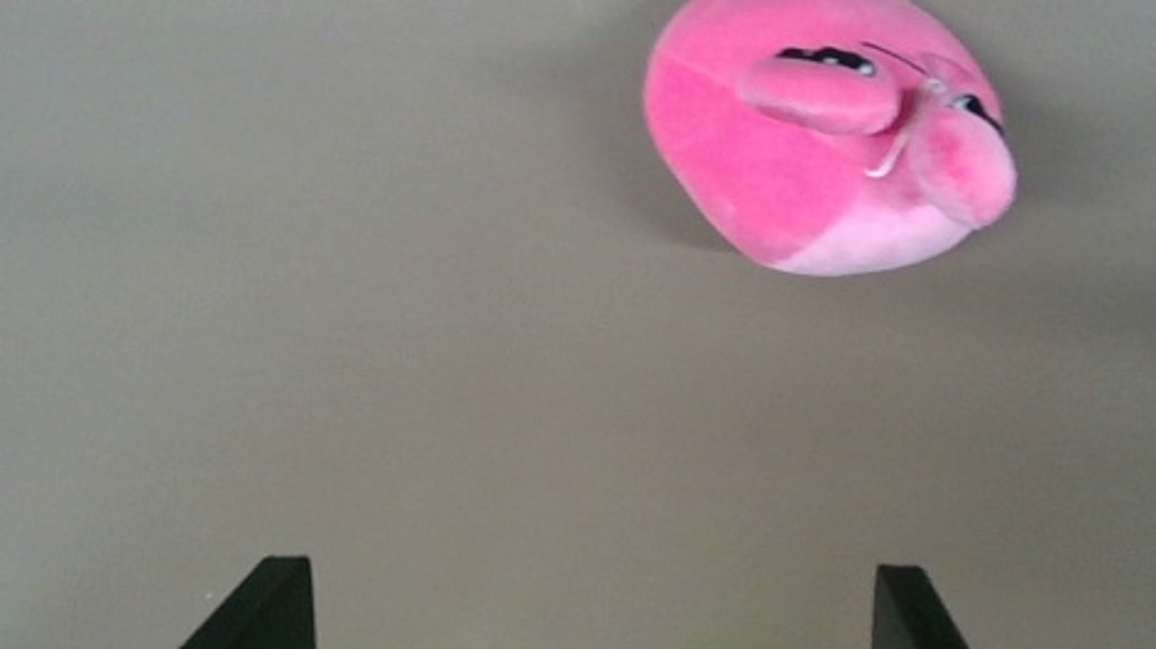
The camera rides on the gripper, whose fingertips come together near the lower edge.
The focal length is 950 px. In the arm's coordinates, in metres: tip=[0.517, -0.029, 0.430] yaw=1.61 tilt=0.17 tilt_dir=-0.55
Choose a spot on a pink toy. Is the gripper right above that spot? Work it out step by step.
Pink toy: pixel (824, 118)
Spot straight below the gripper: (703, 209)
Error right in the picture ≈ 0.056 m
Error up in the picture ≈ 0.068 m
Picture right, in the arm's axes = (cos(yaw), sin(yaw)) = (cos(1.61), sin(1.61)) = (-0.039, 0.999)
Picture up, in the arm's axes = (-sin(yaw), cos(yaw)) = (-0.999, -0.039)
Move = error right × picture right + error up × picture up = 0.056 × (-0.039, 0.999) + 0.068 × (-0.999, -0.039) = (-0.070, 0.053) m
Target = tip + move = (0.517, -0.029) + (-0.070, 0.053) = (0.447, 0.024) m
Length of the move = √((-0.070)² + 0.053²) = 0.088 m
Lined up (within 0.02 m)? 0.088 ≥ 0.02, so no
